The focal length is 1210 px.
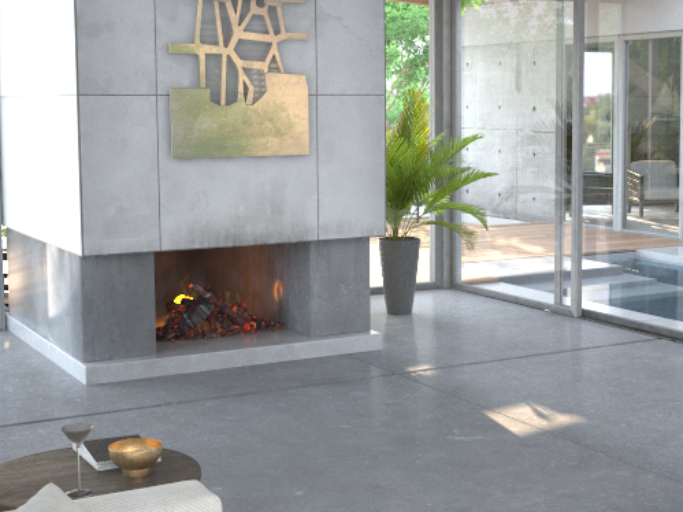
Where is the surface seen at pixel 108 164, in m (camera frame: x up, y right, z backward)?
(0.54, -1.37, -7.23)

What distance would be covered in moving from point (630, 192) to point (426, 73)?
2570mm

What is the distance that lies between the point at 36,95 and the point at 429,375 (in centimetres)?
312

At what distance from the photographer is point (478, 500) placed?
5.09 m

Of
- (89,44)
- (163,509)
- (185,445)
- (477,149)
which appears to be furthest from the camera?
(477,149)

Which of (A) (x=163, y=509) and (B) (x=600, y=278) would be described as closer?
(A) (x=163, y=509)

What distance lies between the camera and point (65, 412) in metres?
6.68

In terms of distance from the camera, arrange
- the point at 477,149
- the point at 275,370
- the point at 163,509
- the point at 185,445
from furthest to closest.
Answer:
1. the point at 477,149
2. the point at 275,370
3. the point at 185,445
4. the point at 163,509

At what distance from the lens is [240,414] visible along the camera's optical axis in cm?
658

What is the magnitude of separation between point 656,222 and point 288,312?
8.83ft

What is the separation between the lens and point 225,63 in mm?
7452

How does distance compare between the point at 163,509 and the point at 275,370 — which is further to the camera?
the point at 275,370

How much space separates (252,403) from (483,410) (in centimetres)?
129

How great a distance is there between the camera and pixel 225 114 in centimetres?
748

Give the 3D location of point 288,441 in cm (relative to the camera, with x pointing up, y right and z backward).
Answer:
(-91, -26, -603)

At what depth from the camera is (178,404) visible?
6810mm

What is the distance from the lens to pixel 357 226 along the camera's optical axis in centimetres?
804

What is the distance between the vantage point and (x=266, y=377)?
745cm

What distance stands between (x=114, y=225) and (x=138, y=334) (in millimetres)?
731

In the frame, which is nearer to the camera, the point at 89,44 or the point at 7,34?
the point at 89,44

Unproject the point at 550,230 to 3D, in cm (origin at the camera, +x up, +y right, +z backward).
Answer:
(20, 166, -953)

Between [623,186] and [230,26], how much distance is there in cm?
322

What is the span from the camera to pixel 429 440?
6.01 meters
